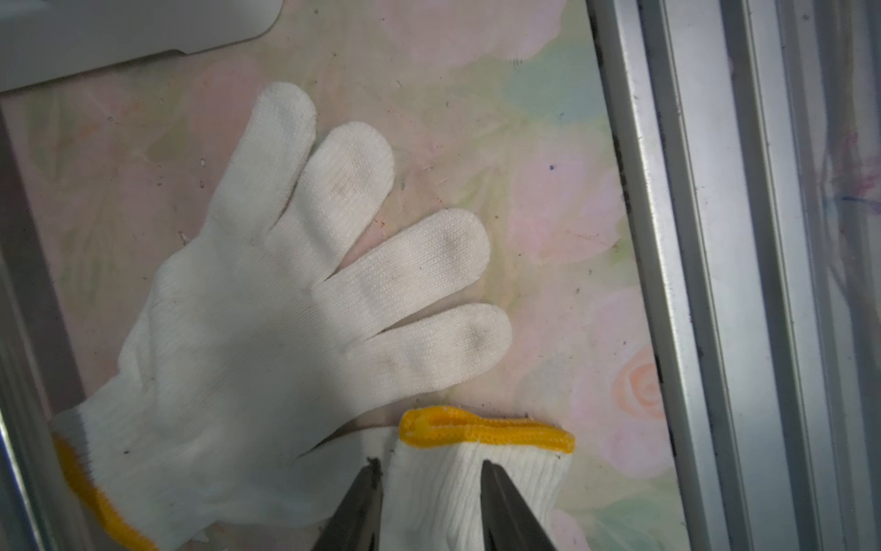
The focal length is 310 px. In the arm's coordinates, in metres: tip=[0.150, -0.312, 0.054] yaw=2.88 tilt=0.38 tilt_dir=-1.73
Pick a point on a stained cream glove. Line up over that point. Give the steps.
Stained cream glove: at (261, 352)
Spot straight below the gripper: (433, 431)
Offset right in the image: about -0.070 m
Offset up in the image: about 0.026 m
Image right, in the arm's axes = (cos(yaw), sin(yaw)) = (cos(2.88), sin(2.88)) = (-0.966, 0.259)
Image up, in the arm's axes = (-sin(yaw), cos(yaw)) = (-0.259, -0.966)
Move = offset right * image right + offset up * image up = -0.070 * (-0.966, 0.259) + 0.026 * (-0.259, -0.966) = (0.061, -0.043) m
New position = tip + move = (0.150, -0.312) + (0.061, -0.043) = (0.211, -0.355) m
Distance to move = sqrt(0.061^2 + (-0.043)^2) = 0.075 m
Lined up already (within 0.02 m)? 0.075 >= 0.02, so no
